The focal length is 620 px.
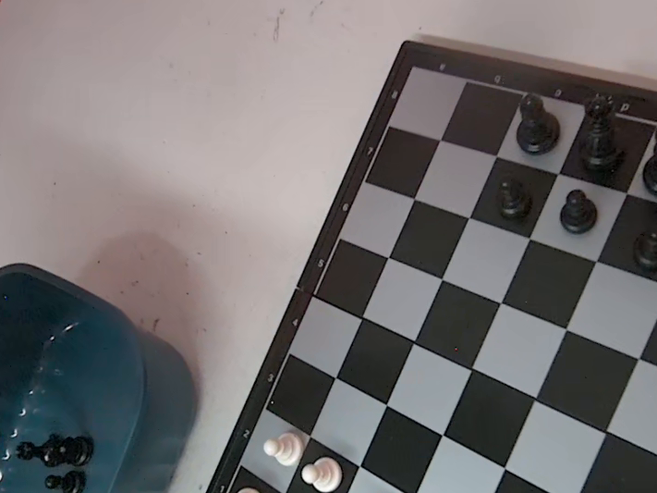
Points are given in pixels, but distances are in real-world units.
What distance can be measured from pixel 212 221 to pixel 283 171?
0.184ft

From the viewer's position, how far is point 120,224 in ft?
1.458

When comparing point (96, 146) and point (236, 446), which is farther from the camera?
point (96, 146)

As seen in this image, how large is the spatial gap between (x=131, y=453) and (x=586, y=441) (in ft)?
0.716

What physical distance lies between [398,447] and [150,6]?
1.208 feet

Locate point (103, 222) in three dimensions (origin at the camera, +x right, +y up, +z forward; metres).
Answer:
(-0.162, 0.014, 0.452)

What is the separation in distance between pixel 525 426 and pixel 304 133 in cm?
21.4

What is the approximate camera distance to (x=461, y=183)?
12.75 inches

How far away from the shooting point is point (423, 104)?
0.348 metres

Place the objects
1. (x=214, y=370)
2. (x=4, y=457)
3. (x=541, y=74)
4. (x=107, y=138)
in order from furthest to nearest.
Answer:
(x=107, y=138) → (x=4, y=457) → (x=214, y=370) → (x=541, y=74)

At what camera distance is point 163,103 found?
46.0 centimetres

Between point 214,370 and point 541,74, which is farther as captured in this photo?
point 214,370

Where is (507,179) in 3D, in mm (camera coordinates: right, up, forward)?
(83, 27, 296)

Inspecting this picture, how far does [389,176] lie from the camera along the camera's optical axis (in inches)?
13.51

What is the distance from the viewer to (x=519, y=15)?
35.8cm

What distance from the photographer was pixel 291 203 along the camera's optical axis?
1.266 ft

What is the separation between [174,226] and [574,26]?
0.859 feet

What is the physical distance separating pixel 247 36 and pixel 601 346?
0.983 ft

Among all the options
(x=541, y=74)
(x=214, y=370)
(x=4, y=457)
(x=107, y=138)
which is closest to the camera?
(x=541, y=74)

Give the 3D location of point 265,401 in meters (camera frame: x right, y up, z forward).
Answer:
(-0.035, -0.081, 0.334)

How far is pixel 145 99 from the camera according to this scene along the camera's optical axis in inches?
18.45

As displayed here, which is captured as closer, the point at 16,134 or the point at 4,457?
the point at 4,457

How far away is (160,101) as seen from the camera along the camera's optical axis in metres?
0.462
